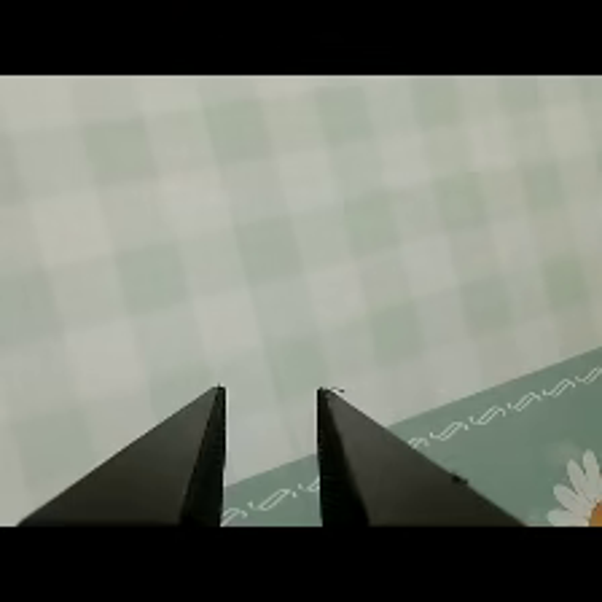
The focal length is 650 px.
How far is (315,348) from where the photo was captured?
42.5 cm

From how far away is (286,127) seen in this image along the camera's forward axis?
42.3 centimetres

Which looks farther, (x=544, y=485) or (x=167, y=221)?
(x=544, y=485)

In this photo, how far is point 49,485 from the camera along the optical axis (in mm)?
363

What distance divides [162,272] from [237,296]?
0.050m

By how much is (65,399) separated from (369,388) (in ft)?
0.643

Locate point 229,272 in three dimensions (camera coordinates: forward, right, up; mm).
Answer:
(406, -32, 24)

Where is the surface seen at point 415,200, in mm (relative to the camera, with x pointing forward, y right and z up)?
(456, 95, 78)

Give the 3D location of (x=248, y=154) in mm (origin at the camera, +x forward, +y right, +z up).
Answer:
(413, -20, 100)

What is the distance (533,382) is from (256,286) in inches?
9.09

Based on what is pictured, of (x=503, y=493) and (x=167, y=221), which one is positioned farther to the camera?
(x=503, y=493)

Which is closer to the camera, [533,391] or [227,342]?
[227,342]

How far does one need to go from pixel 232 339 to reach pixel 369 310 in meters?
0.099

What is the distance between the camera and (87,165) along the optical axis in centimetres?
37.8

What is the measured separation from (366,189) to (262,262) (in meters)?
0.093

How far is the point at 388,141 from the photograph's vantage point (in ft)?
1.476

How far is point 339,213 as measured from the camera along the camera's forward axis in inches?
17.12

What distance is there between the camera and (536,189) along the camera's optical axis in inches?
19.48

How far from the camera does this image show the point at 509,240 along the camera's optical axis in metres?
0.484

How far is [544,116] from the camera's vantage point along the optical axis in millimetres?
499

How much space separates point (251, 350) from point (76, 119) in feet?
0.568
